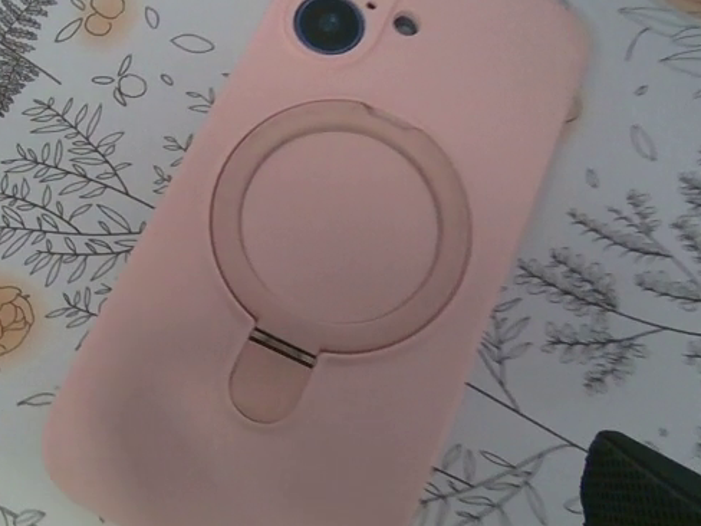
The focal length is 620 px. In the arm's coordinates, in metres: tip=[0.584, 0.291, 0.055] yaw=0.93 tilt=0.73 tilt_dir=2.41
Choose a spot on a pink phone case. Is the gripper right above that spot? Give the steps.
Pink phone case: pixel (262, 393)
Spot straight below the gripper: (275, 465)
Offset right in the image ≈ -0.003 m
Offset up in the image ≈ 0.014 m
Image right, in the arm's axes = (cos(yaw), sin(yaw)) = (cos(0.93), sin(0.93)) = (0.598, 0.802)
Image up, in the arm's axes = (-sin(yaw), cos(yaw)) = (-0.802, 0.598)
Move = offset right × image right + offset up × image up = -0.003 × (0.598, 0.802) + 0.014 × (-0.802, 0.598) = (-0.013, 0.006) m
New position = tip + move = (0.584, 0.291) + (-0.013, 0.006) = (0.571, 0.297) m
Distance to move = √((-0.013)² + 0.006²) = 0.014 m
Lined up (within 0.02 m)? 0.014 < 0.02, so yes
